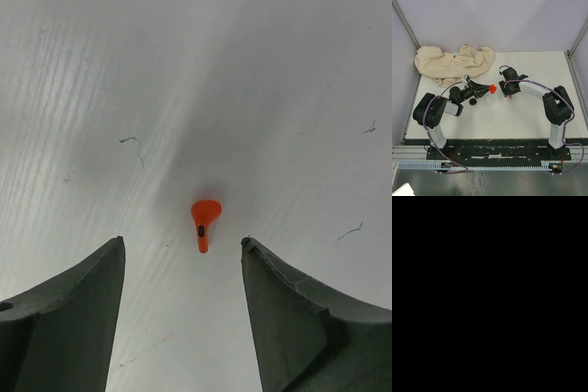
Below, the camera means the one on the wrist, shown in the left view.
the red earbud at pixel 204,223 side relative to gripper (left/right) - Right
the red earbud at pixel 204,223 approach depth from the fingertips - 0.9 in
